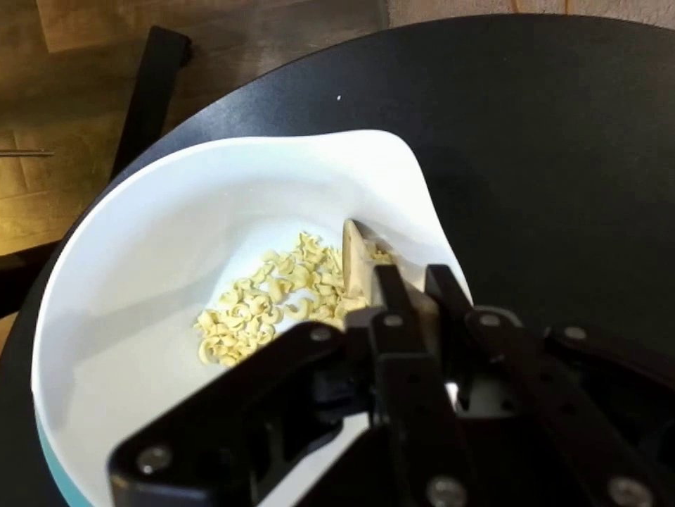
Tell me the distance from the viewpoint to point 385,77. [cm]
Maybe 43.7 centimeters.
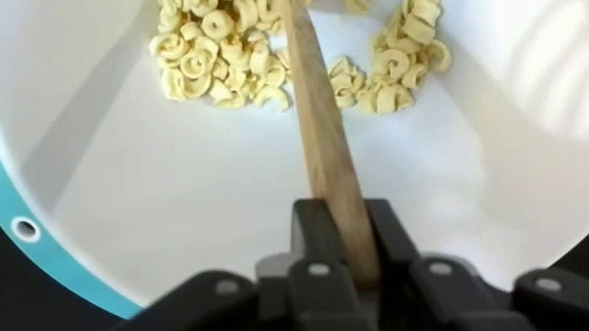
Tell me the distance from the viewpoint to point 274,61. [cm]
Maybe 38.8 centimeters.
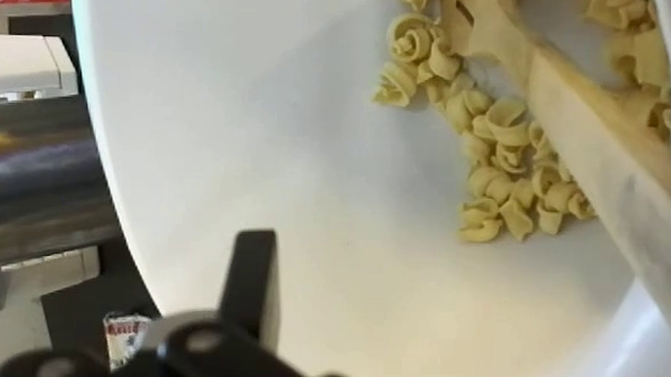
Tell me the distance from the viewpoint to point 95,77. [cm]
Maybe 37.9 centimeters.
